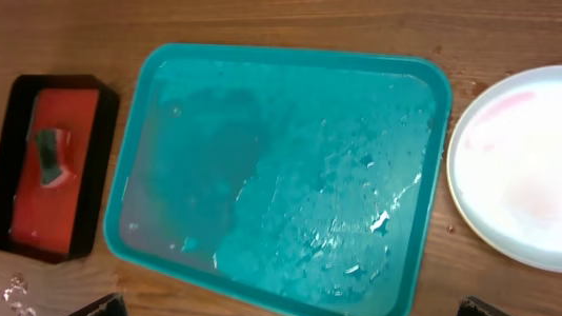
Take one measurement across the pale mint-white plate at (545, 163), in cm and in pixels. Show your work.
True span ≈ 18.4 cm
Edges: (537, 68), (537, 267)
Span in pixels = 267 - 68 = 199 px
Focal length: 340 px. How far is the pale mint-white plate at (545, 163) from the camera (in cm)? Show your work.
Depth = focal length * true span / span in pixels = 340 * 18.4 / 199 = 31.4 cm
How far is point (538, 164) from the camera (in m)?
0.328
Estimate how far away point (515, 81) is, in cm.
32.5
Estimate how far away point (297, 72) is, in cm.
42.2
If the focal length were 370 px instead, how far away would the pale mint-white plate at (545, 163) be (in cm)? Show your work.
Depth = focal length * true span / span in pixels = 370 * 18.4 / 199 = 34.2 cm
